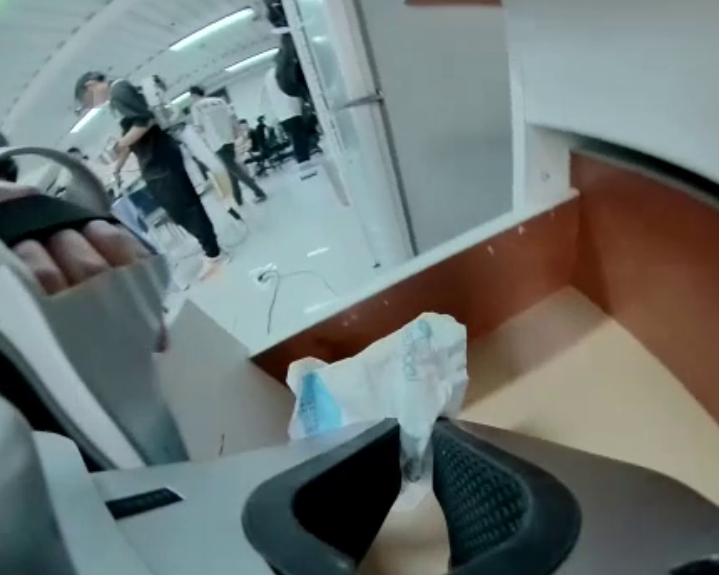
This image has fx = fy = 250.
the point at <432, 121> observed depth ... 16.8 inches
the point at <368, 393> observed depth ... 4.5 inches
the point at <280, 243> observed depth ... 67.0 inches
the point at <649, 188> observed depth ... 3.4 inches
the point at <318, 263> observed depth ... 54.5 inches
